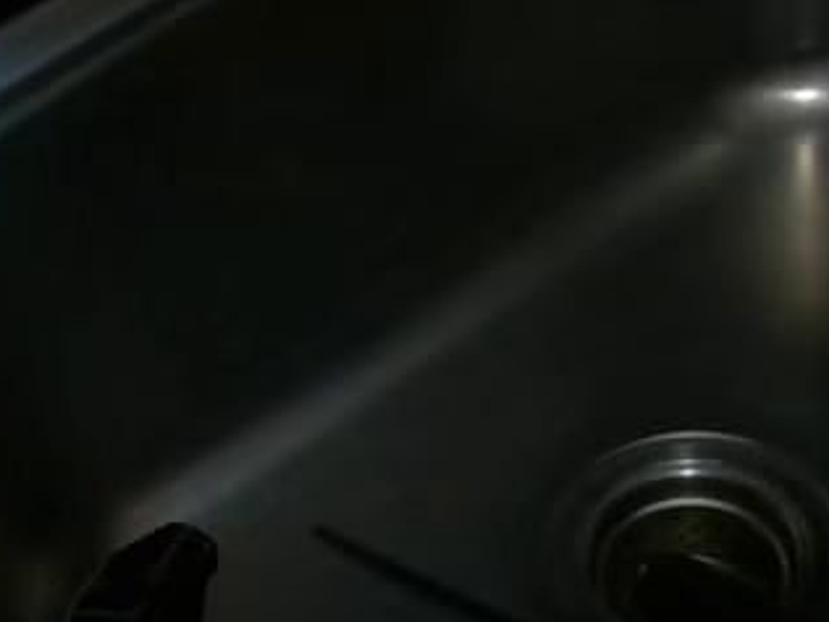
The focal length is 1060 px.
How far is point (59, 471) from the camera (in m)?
0.40
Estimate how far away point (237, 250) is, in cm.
40.3
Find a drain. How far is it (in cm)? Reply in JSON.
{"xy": [725, 502], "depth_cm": 40.7}
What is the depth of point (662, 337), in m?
0.45
